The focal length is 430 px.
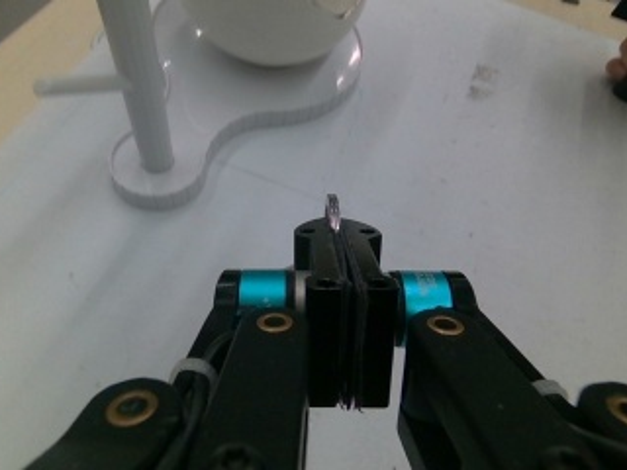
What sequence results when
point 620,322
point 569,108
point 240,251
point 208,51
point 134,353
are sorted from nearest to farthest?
point 134,353 → point 240,251 → point 620,322 → point 208,51 → point 569,108

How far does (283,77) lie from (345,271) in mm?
258

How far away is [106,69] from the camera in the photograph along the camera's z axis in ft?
0.98

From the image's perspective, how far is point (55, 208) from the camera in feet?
0.80

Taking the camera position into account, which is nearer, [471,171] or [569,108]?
[471,171]

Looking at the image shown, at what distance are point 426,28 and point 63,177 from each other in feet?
1.10

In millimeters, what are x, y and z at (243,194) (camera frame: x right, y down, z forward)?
(-45, -26, 272)

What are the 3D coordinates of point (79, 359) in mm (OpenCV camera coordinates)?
(-117, 62, 206)

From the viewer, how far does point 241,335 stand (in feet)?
0.22

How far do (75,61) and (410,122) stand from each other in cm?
26.4

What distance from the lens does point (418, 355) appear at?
0.07m

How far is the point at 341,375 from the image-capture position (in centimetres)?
8.4

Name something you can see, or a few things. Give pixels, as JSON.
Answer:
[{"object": "small metal key ring", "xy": [332, 208]}]

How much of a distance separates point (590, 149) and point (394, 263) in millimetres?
213

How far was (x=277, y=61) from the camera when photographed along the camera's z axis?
291 millimetres

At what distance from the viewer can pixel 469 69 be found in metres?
0.38

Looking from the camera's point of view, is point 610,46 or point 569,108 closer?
point 569,108

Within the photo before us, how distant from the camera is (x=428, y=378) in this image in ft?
0.22
